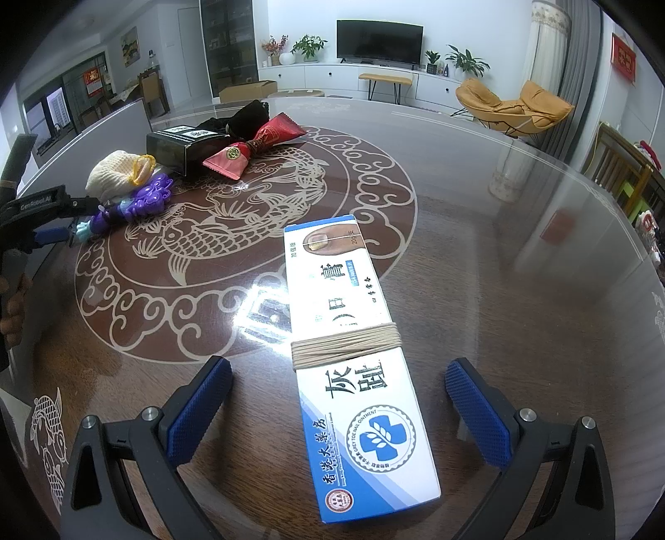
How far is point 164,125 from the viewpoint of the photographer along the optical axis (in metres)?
0.429

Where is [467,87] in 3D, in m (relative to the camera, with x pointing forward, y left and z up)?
(1.288, -0.969, 1.467)

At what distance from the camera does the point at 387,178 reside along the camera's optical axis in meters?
0.224

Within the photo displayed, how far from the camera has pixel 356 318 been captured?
0.350 ft

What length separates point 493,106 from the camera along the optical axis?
1.248 metres

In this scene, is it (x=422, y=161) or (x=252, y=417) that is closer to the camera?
(x=252, y=417)

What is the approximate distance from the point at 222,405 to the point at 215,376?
2.5 cm

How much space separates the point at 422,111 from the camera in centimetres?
38.7

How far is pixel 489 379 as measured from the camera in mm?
116

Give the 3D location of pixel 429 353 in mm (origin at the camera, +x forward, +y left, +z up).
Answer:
(127, -49, -36)

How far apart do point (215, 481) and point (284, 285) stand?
118 millimetres

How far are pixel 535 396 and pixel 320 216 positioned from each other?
193mm

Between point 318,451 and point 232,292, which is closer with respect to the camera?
point 318,451

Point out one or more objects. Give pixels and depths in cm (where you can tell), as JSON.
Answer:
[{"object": "long blue-and-white carton", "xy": [370, 433], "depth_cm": 7.9}, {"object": "desk", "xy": [520, 291], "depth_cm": 14.9}, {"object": "red packet", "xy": [254, 146], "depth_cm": 23.7}, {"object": "pouch", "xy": [112, 175]}]

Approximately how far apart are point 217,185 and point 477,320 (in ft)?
0.823

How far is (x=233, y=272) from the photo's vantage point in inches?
6.24

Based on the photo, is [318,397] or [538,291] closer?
[318,397]

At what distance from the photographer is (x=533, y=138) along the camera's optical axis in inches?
50.81
